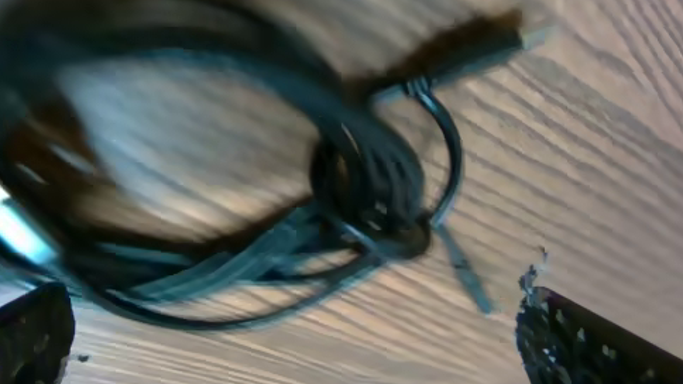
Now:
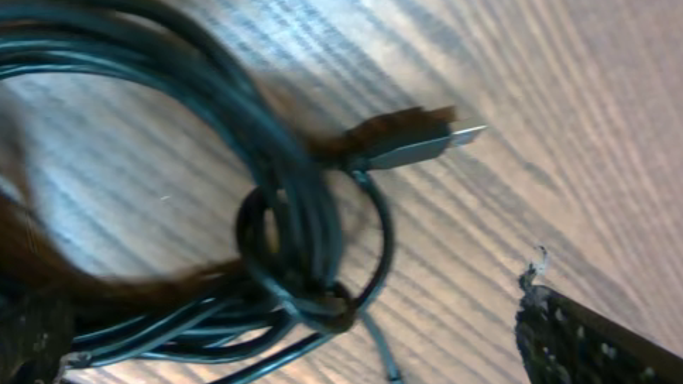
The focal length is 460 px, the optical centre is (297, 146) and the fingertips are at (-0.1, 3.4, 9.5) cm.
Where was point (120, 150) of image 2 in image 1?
[179, 111]
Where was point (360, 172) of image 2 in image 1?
[423, 94]
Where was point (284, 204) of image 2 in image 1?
[356, 154]
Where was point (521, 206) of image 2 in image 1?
[588, 95]
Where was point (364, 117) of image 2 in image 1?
[423, 37]
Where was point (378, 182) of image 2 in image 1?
[441, 99]
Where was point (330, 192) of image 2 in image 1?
[393, 116]
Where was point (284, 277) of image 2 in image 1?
[362, 216]
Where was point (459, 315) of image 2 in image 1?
[522, 204]
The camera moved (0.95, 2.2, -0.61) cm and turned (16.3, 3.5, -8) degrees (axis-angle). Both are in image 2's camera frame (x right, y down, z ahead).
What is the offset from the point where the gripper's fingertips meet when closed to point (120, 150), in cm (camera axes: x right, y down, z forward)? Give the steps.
Match in image 1: (179, 111)
Lens distortion: small
With the camera's turn undone = (179, 111) rotated by (-16.3, -3.5, 8) degrees = (143, 225)
Parallax in y = 225 - 150 = 75 px
Pixels from centre = 225 - 146 = 79 px
Depth = (focal length · move down - pixels from centre · move ahead) / parallax = (460 · 2.2 - 79 · (-0.61)) / 75 = (1012 - (-48.19)) / 75 = 1060.19 / 75 = 14.1 cm
Right of the camera = (x - centre x) · depth / focal length = (120 - 297) · 14.1 / 460 = -5.4 cm
Down from the camera = (y - centre y) · depth / focal length = (150 - 146) · 14.1 / 460 = 0.1 cm
Offset = (right, down, depth) - fingertips = (-5.4, 0.1, 14.1) - (-0.1, 3.4, 9.5) = (-5.3, -3.3, 4.6) cm
Would closing now pinch that exact spot? no
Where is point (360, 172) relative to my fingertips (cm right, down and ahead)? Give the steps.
Match in image 1: (423, 94)
Lens distortion: small
With the camera's turn undone = (423, 94) rotated by (-16.3, -3.5, 8) degrees = (391, 242)
Parallax in y = 242 - 172 = 70 px
Pixels from centre = 242 - 146 = 96 px
Depth = (focal length · move down - pixels from centre · move ahead) / parallax = (460 · 2.2 - 96 · (-0.61)) / 70 = (1012 - (-58.56)) / 70 = 1070.56 / 70 = 15.3 cm
Right of the camera = (x - centre x) · depth / focal length = (360 - 297) · 15.3 / 460 = 2.1 cm
Down from the camera = (y - centre y) · depth / focal length = (172 - 146) · 15.3 / 460 = 0.9 cm
Offset = (right, down, depth) - fingertips = (2.1, 0.9, 15.3) - (-0.1, 3.4, 9.5) = (2.2, -2.5, 5.8) cm
Would closing now pinch that exact spot? no
